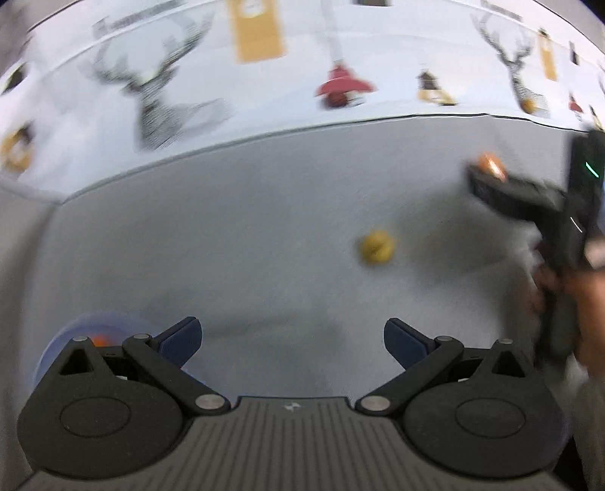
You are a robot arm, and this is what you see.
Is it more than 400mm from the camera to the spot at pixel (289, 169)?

nope

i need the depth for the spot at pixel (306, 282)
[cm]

22.2cm

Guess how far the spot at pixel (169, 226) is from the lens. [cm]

25.0cm

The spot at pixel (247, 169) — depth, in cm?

27.7cm

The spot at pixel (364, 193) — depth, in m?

0.258m

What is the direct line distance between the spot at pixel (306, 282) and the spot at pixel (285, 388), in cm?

8.4cm

